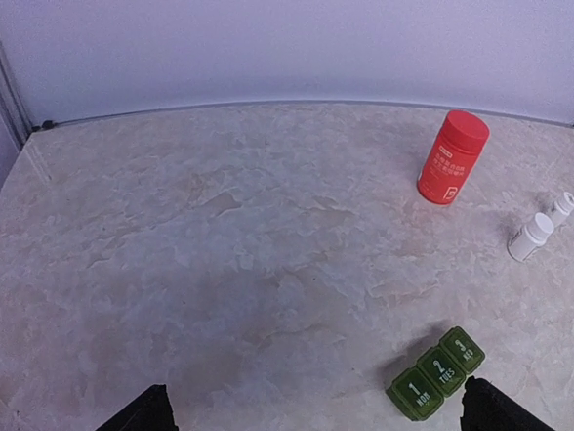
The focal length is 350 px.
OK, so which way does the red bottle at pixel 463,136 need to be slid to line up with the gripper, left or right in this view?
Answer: left
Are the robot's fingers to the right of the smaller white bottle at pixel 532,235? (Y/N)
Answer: N
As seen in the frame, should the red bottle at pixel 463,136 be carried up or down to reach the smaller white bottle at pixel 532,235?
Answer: down
